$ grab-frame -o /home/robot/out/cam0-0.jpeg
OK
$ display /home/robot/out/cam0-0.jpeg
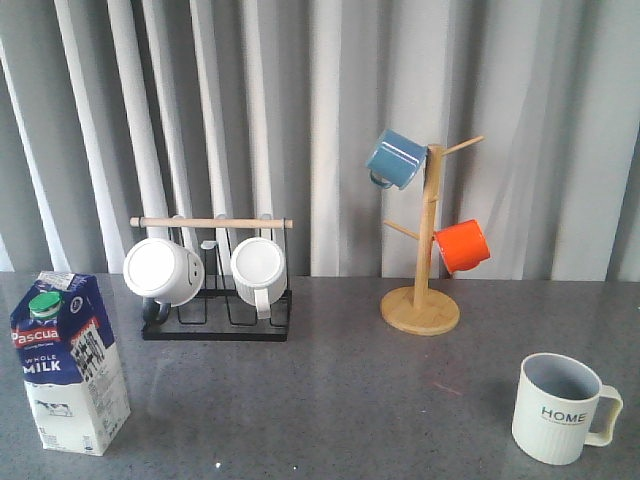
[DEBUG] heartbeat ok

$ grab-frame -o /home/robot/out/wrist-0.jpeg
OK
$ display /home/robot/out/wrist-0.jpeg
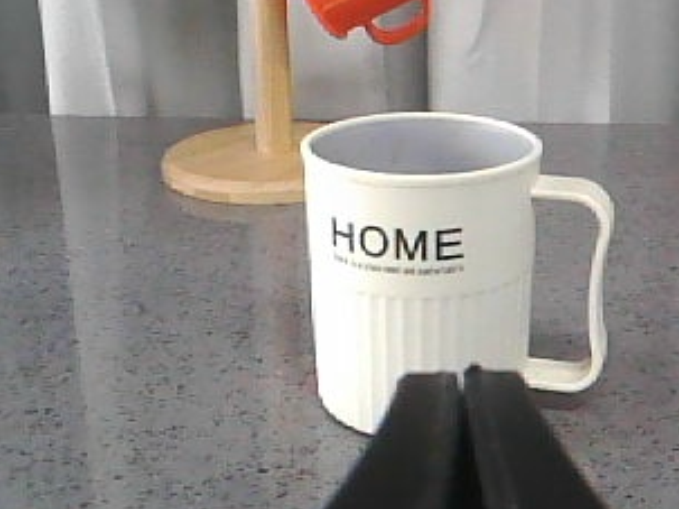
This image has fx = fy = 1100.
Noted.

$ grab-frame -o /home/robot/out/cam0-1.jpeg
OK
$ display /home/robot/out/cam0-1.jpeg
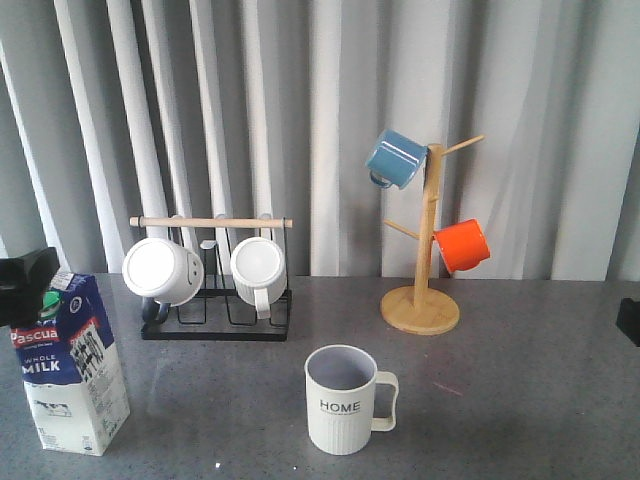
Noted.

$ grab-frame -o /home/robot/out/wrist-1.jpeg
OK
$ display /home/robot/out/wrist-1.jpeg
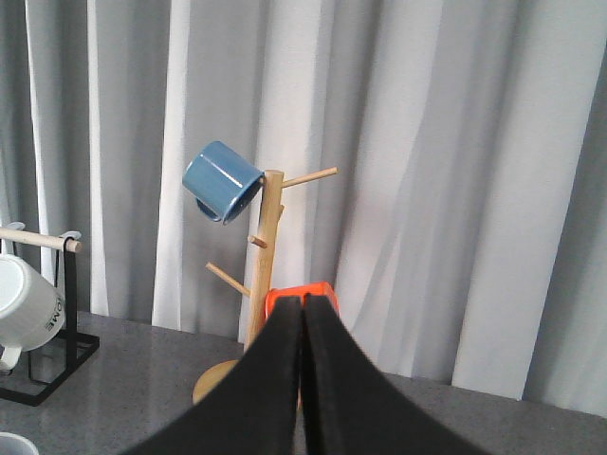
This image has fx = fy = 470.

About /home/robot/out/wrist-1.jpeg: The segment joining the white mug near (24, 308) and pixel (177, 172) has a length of 250 mm.
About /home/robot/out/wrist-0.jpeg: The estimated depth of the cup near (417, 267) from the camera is 351 mm.
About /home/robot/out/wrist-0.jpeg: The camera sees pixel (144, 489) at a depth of 367 mm.
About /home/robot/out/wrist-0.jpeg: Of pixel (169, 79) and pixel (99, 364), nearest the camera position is pixel (99, 364).
